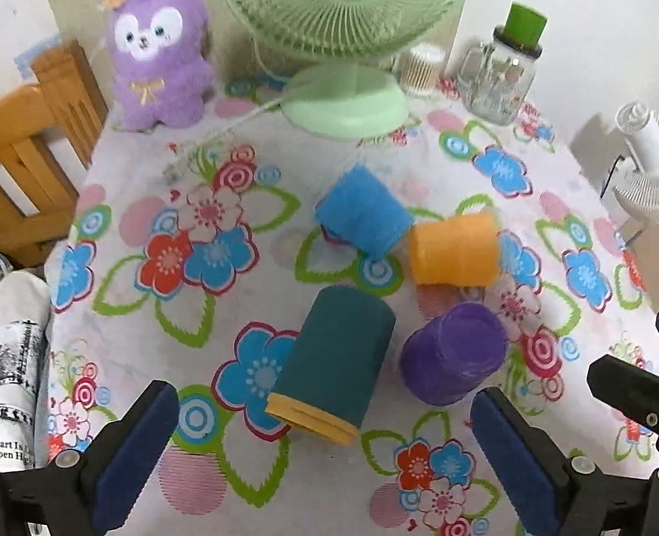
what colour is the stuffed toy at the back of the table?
the stuffed toy is purple.

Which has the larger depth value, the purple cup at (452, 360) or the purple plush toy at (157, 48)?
the purple plush toy

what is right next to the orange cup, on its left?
a bright blue cup is right next to it on the left.

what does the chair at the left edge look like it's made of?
light brown wood

